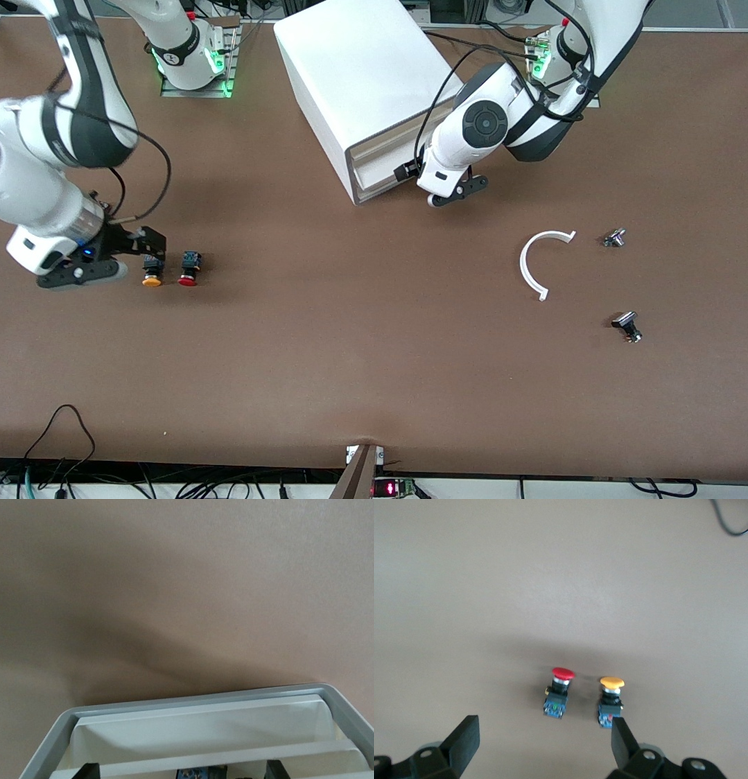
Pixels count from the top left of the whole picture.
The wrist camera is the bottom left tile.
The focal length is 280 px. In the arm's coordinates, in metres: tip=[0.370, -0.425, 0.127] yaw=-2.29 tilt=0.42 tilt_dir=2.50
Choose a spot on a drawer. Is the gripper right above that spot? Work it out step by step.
Drawer: pixel (200, 735)
Where the gripper would land: (186, 659)
Error right in the image ≈ 0.012 m
Error up in the image ≈ -0.072 m
Image right, in the arm's axes = (cos(yaw), sin(yaw)) = (cos(-2.29), sin(-2.29)) = (-0.659, -0.752)
Image up, in the arm's axes = (-sin(yaw), cos(yaw)) = (0.752, -0.659)
Move = error right * image right + error up * image up = 0.012 * (-0.659, -0.752) + (-0.072) * (0.752, -0.659) = (-0.062, 0.038) m
Goal = tip + move = (0.370, -0.425) + (-0.062, 0.038) = (0.308, -0.387) m
Distance to move = sqrt((-0.062)^2 + 0.038^2) = 0.073 m
Lined up (within 0.02 m)? 0.073 >= 0.02, so no
